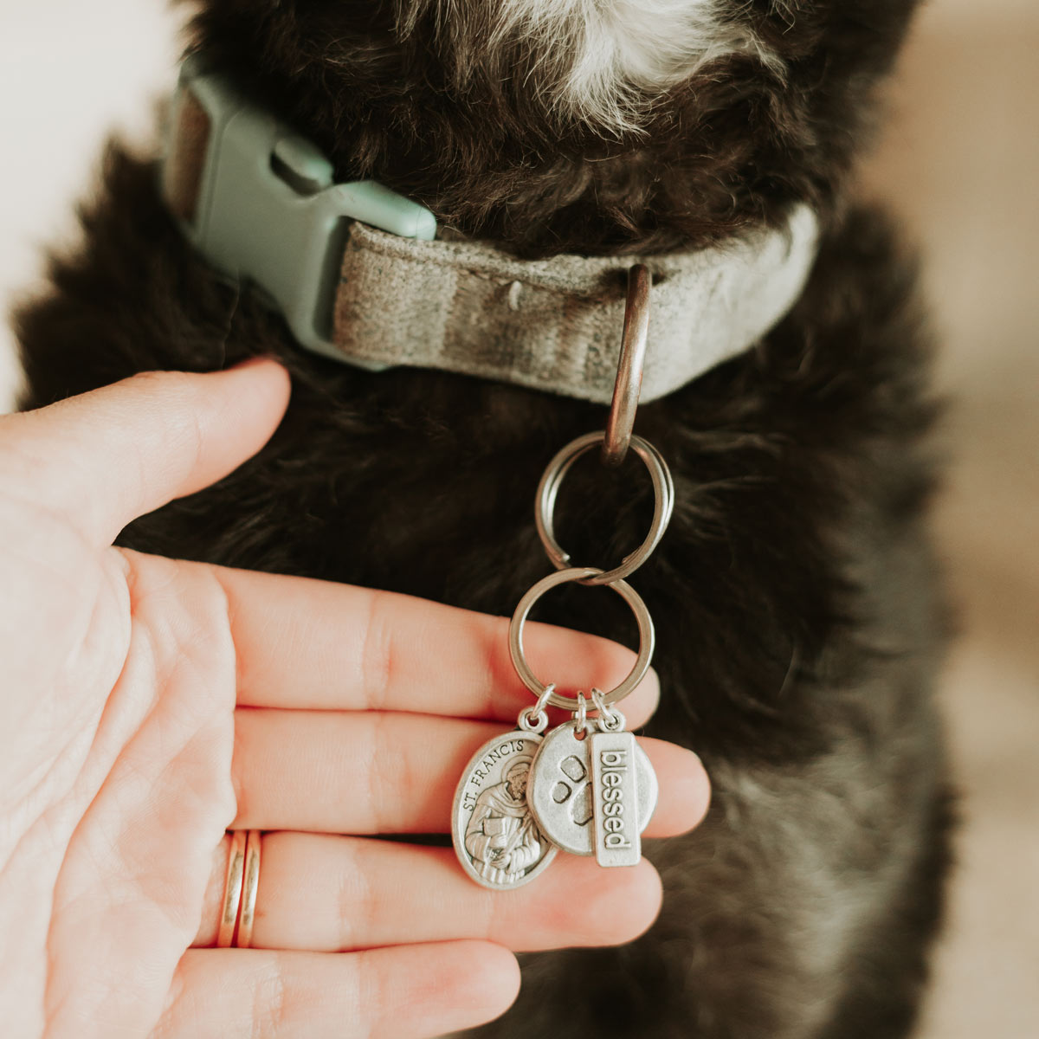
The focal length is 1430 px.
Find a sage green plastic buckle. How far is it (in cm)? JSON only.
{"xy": [280, 208], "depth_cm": 19.4}
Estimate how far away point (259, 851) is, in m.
0.210
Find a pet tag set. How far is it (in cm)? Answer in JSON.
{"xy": [587, 748], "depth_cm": 19.9}
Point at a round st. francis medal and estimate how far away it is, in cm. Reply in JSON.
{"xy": [499, 815], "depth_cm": 20.0}
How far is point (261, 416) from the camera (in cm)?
20.3
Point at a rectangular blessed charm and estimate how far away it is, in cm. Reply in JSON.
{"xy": [615, 799], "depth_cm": 19.5}
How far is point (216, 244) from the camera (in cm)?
20.7
